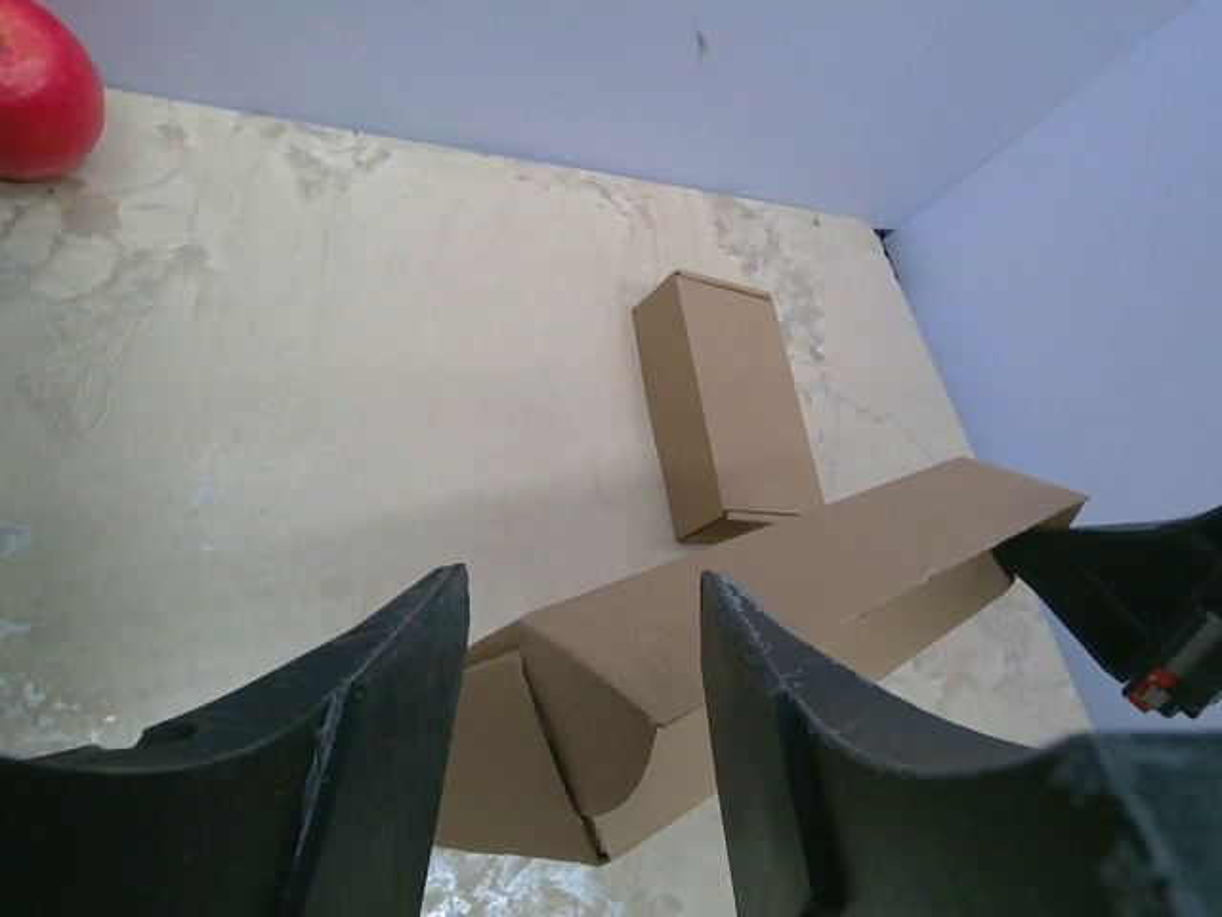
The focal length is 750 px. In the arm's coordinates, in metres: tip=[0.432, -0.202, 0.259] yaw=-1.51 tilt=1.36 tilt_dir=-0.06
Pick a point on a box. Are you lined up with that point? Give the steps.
Box: at (736, 459)
Spot straight below the gripper: (325, 739)
Error right in the image ~ 0.209 m
Error up in the image ~ 0.177 m
Image right, in the arm's axes = (cos(yaw), sin(yaw)) = (cos(-1.51), sin(-1.51)) = (0.061, -0.998)
Image up, in the arm's axes = (-sin(yaw), cos(yaw)) = (0.998, 0.061)
Move = error right * image right + error up * image up = 0.209 * (0.061, -0.998) + 0.177 * (0.998, 0.061) = (0.189, -0.198) m
Target = tip + move = (0.432, -0.202) + (0.189, -0.198) = (0.621, -0.400) m
Distance to move = sqrt(0.189**2 + (-0.198)**2) = 0.274 m
Lined up (within 0.02 m)? 0.274 >= 0.02, so no
